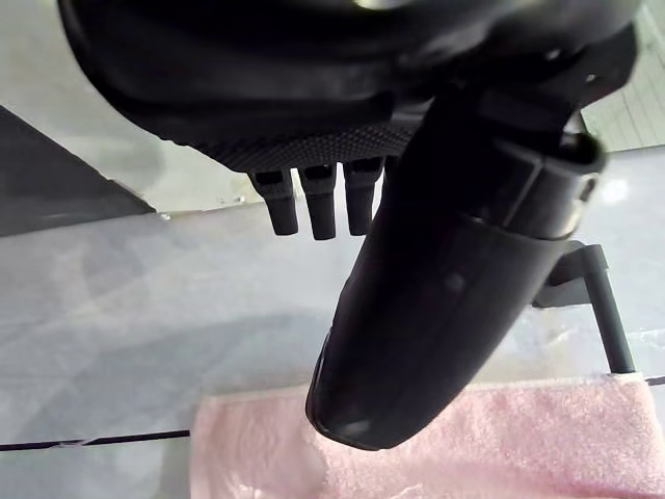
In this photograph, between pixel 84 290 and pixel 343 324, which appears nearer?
pixel 343 324

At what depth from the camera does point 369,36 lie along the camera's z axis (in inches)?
1.68

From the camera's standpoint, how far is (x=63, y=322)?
0.305 metres

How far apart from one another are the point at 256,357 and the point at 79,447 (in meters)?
0.173

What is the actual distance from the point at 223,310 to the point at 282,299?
0.057 metres

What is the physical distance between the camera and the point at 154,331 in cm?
30.0

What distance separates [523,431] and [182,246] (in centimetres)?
34.3

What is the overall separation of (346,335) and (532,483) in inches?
8.97

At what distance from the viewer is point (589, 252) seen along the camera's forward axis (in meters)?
0.257

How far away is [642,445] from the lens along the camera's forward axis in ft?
0.691

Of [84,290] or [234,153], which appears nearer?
[234,153]

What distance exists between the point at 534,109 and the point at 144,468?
36.1cm

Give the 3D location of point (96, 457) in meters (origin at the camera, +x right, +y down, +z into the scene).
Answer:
(-0.222, 0.175, 0.270)

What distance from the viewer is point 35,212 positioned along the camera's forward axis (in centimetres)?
32.2

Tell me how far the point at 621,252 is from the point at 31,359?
23.40 inches

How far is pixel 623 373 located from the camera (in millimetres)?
227

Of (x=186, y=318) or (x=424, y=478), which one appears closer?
(x=424, y=478)

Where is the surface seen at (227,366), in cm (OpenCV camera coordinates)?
(-11.2, 9.9, 28.9)

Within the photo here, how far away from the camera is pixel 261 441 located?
221 millimetres

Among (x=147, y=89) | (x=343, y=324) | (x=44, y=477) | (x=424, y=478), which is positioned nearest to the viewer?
(x=147, y=89)

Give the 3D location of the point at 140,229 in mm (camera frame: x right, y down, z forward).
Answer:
(-220, -32, 331)

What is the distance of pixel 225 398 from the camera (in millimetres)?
238

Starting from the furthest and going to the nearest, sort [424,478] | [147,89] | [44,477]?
[44,477]
[424,478]
[147,89]
